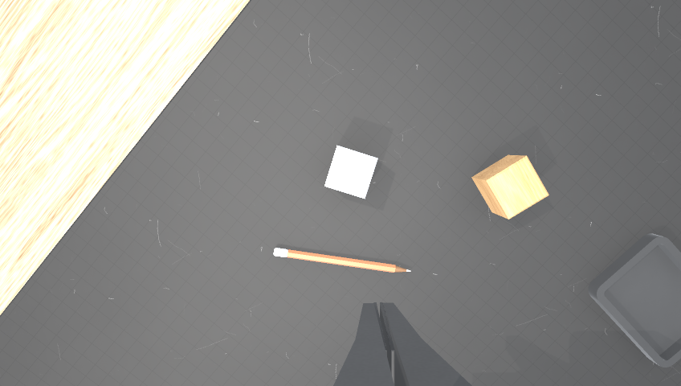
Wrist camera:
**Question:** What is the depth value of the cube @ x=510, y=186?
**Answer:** Roughly 0.310 m from the viewpoint.

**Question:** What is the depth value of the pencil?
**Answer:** Roughly 0.348 m from the viewpoint.

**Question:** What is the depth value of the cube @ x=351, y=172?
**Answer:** Roughly 0.312 m from the viewpoint.

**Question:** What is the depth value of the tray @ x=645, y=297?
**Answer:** Roughly 0.357 m from the viewpoint.

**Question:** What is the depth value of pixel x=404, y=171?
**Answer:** Roughly 0.346 m from the viewpoint.

